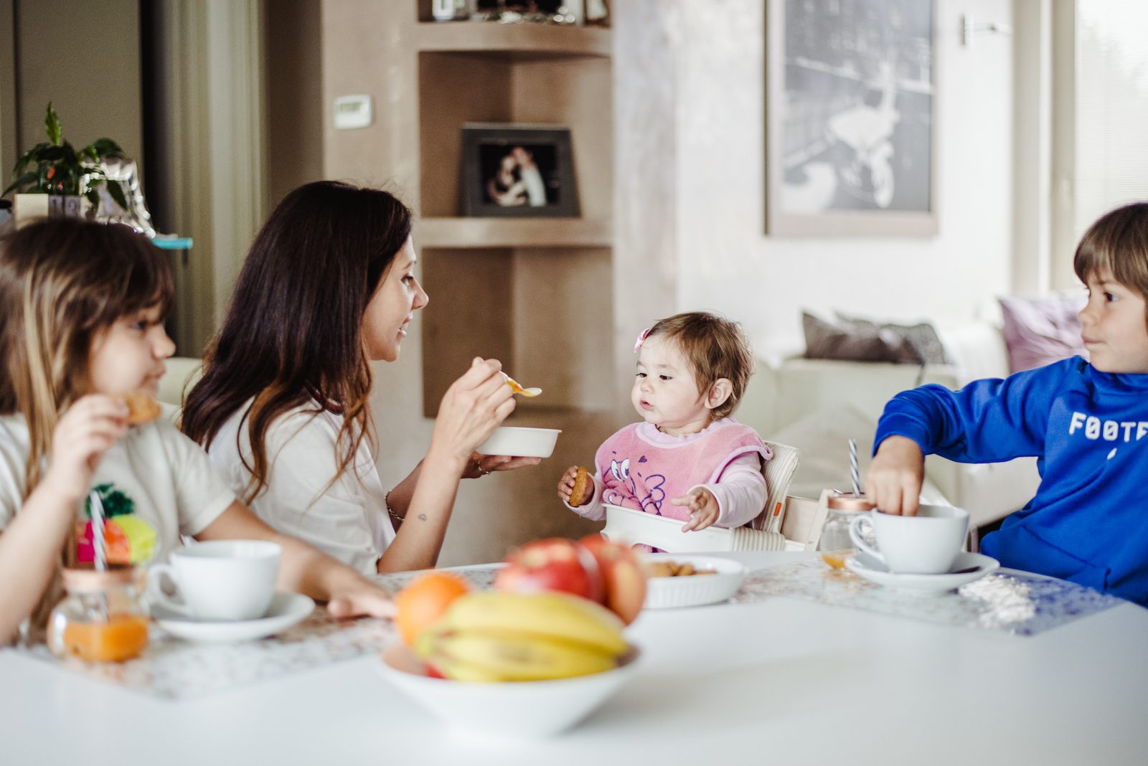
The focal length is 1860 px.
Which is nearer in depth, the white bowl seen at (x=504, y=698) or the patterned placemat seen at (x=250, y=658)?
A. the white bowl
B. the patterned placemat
A
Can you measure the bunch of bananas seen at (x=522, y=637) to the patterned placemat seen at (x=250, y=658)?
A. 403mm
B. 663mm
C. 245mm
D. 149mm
A
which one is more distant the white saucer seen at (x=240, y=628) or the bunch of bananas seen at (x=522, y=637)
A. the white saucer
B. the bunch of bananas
A
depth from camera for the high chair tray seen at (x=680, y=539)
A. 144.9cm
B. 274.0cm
B
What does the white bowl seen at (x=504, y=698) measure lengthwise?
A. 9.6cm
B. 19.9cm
B
